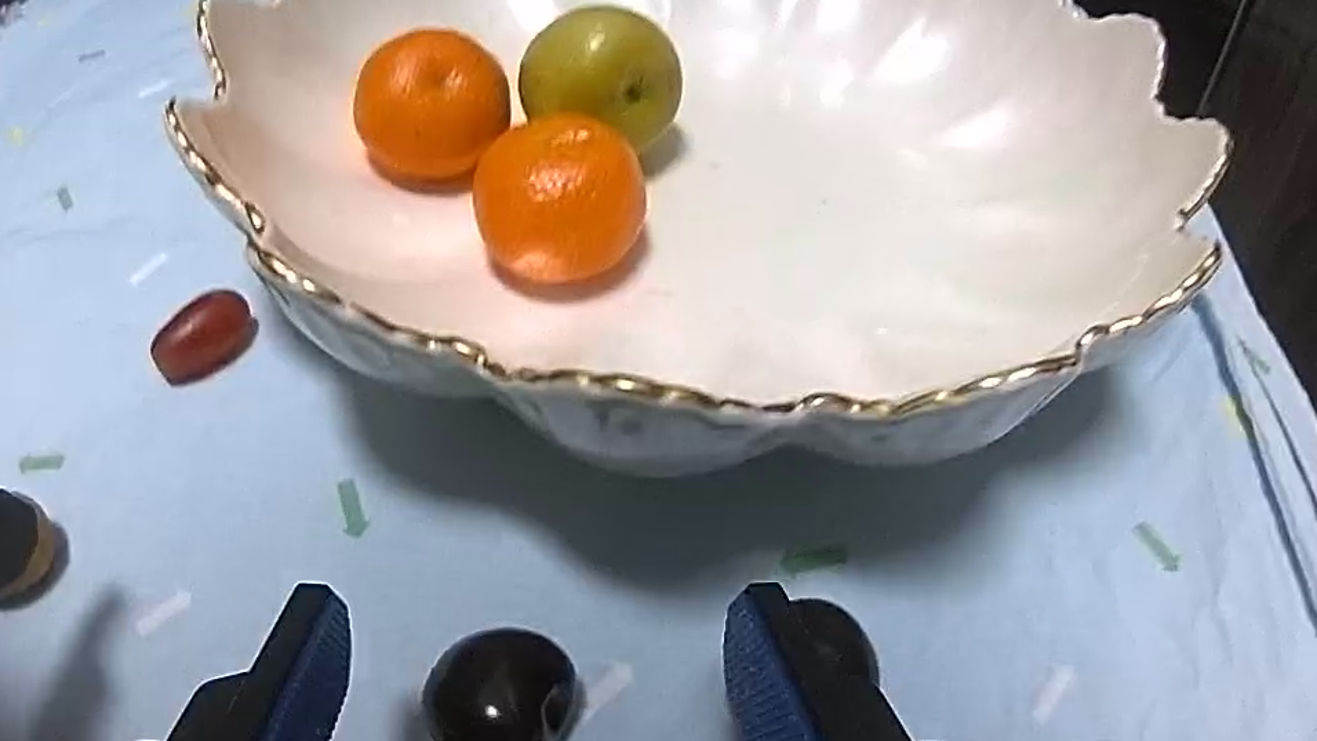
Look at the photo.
depth to the bowl (cm) ... 24.0
depth reading for the green fruit at (x=604, y=65) (cm) ... 22.0
width across the small fruit at (x=428, y=90) (cm) ... 4.5
